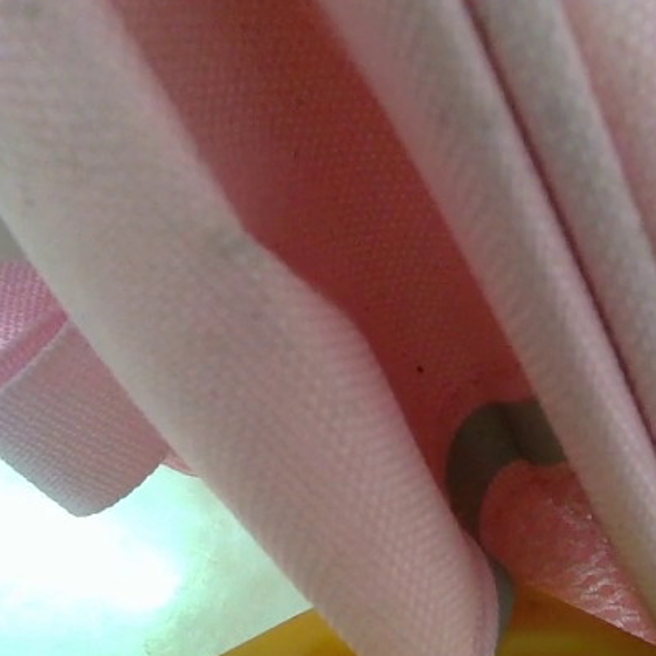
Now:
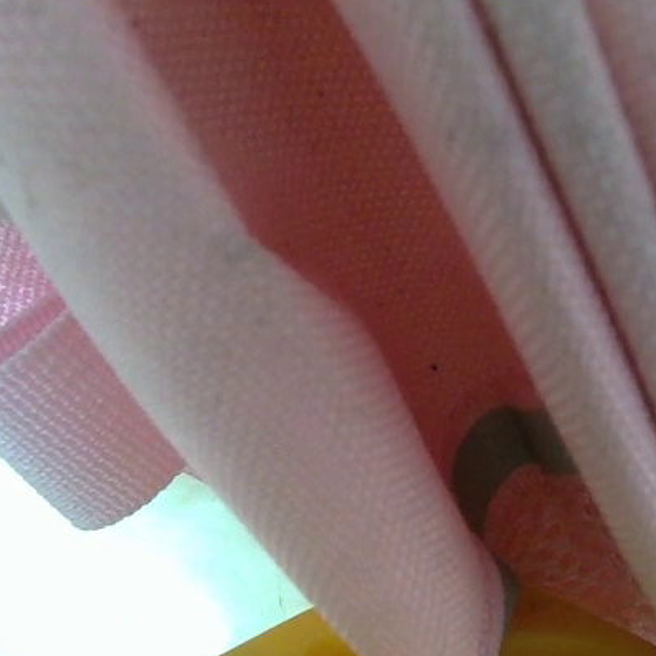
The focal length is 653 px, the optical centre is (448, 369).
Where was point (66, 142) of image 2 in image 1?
moved
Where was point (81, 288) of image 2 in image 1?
moved
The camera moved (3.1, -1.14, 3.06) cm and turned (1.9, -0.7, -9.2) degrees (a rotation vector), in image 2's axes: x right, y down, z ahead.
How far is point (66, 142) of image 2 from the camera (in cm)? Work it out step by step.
Match in image 1: it moved, so can't triangulate
Estimated depth ≈ 4.4 cm
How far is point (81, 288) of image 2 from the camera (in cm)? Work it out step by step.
Match in image 1: it moved, so can't triangulate
Estimated depth ≈ 4.8 cm
